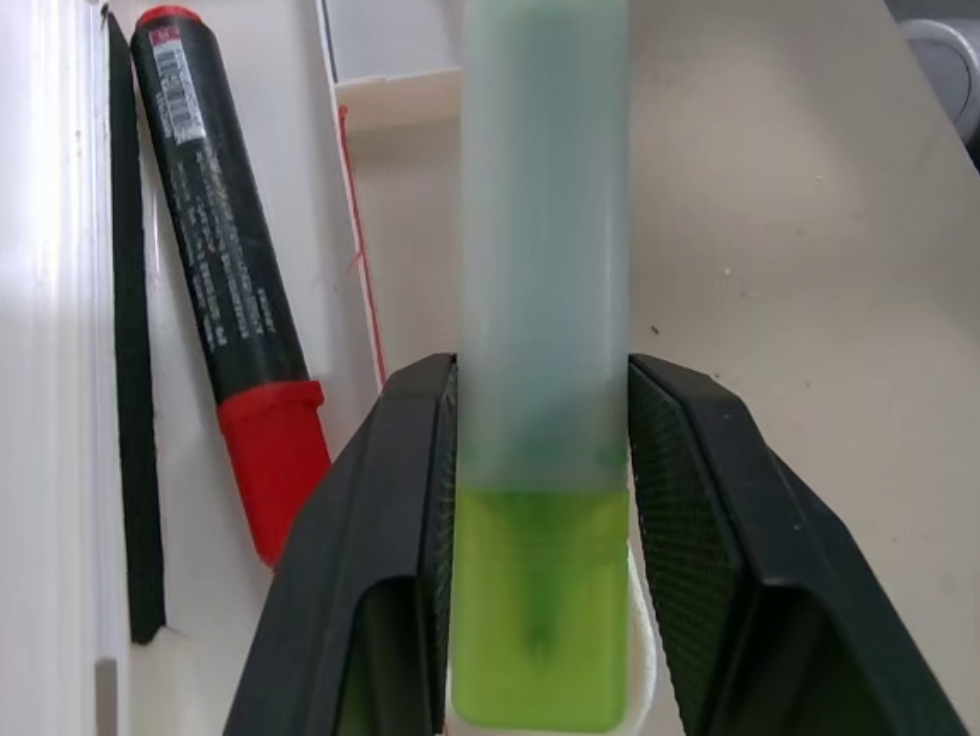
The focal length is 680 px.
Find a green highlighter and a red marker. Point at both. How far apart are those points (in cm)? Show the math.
Green highlighter: pixel (545, 345), depth ≈ 9.8 cm
Red marker: pixel (224, 258), depth ≈ 12.8 cm
Gap in the image plane ≈ 6.1 cm
Depth gap = 12.8 - 9.8 = 3.0 cm
Total distance = √(gap in the image plane² + depth gap²) = √(6.1² + 3.0²) = 6.8 cm
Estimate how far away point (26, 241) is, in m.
0.122
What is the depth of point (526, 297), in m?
0.100
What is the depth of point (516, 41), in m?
0.104
